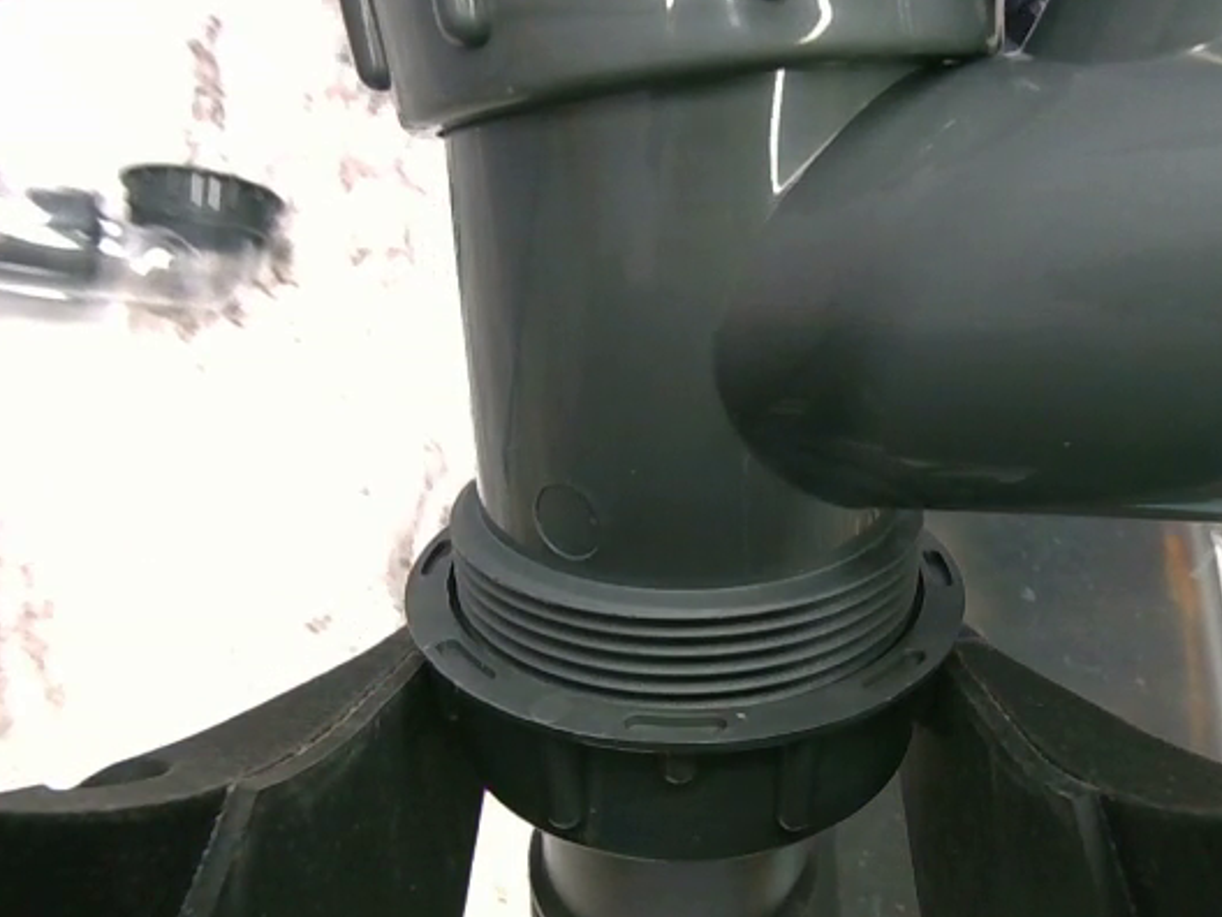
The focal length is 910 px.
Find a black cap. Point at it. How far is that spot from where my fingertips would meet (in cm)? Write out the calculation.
Where the fingertips would meet: pixel (696, 605), depth ≈ 14.9 cm
Black cap: pixel (216, 211), depth ≈ 41.1 cm
Ahead = object depth − fingertip depth = 41.1 − 14.9 = 26.2 cm
Right of the fingertips ≈ -23.1 cm
Down from the fingertips ≈ -14.6 cm
Total distance = √(ahead² + right² + down²) = √(26.2² + (-23.1)² + (-14.6)²) = 37.9 cm
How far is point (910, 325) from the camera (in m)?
0.076
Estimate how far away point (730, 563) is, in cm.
9.3
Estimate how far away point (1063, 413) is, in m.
0.074
